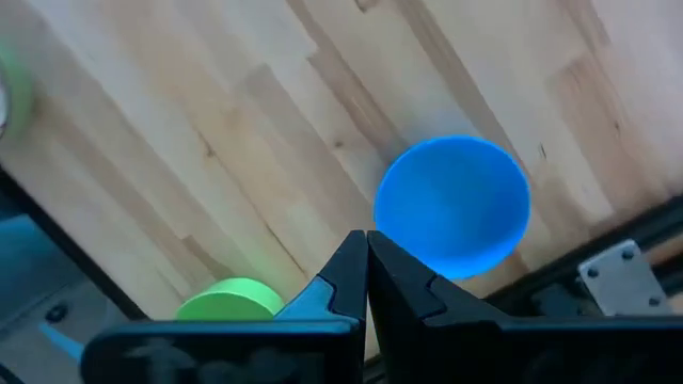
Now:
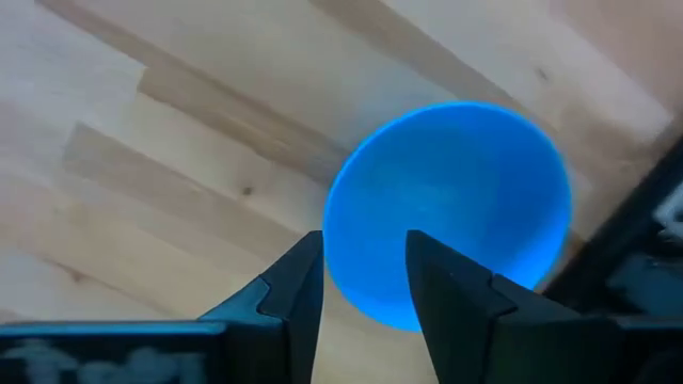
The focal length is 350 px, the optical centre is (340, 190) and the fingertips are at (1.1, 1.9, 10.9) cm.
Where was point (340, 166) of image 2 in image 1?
[398, 156]
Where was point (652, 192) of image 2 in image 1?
[584, 253]
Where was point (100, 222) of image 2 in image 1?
[243, 127]
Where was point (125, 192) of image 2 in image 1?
[268, 116]
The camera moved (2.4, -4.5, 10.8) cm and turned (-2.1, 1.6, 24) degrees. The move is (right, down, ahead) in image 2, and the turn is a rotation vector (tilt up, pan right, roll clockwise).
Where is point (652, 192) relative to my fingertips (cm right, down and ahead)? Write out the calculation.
Same point in image 1: (584, 253)
Lens distortion: small
Corrected for the turn = (584, 253) rotated by (2.1, -1.6, -24) degrees = (572, 139)
Shift in x = 572 − 652 = -80 px
Pixels from centre = 572 − 340 = 232 px
Depth = (focal length × move right − pixels from centre × move ahead) ÷ shift = (350 × 2.4 − 232 × 10.8) ÷ (-80) = (840 − 2505.6) ÷ (-80) = -1665.6 ÷ (-80) = 20.8 cm
Right of the camera ≈ 18.9 cm
Down from the camera ≈ 0.1 cm
Offset = (right, down, depth) − fingertips = (18.9, 0.1, 20.8) − (1.1, 1.9, 10.9) = (17.8, -1.8, 9.9) cm
Between the fingers? no
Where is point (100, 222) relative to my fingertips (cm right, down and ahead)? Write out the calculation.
Same point in image 1: (243, 127)
Lens distortion: small
Corrected for the turn = (243, 127) rotated by (2.1, -1.6, -24) degrees = (212, 161)
Shift in x = 212 − 100 = 112 px
Pixels from centre = 212 − 340 = -128 px
Depth = (focal length × move right − pixels from centre × move ahead) ÷ shift = (350 × 2.4 − (-128) × 10.8) ÷ 112 = (840 − (-1382.4)) ÷ 112 = 2222.4 ÷ 112 = 19.8 cm
Right of the camera = (x − centre x) × depth ÷ focal length = (100 − 340) × 19.8 ÷ 350 = -13.6 cm
Down from the camera = (y − centre y) × depth ÷ focal length = (222 − 190) × 19.8 ÷ 350 = 1.8 cm
Offset = (right, down, depth) − fingertips = (-13.6, 1.8, 19.8) − (1.1, 1.9, 10.9) = (-14.7, -0.1, 8.9) cm
Between the fingers? no
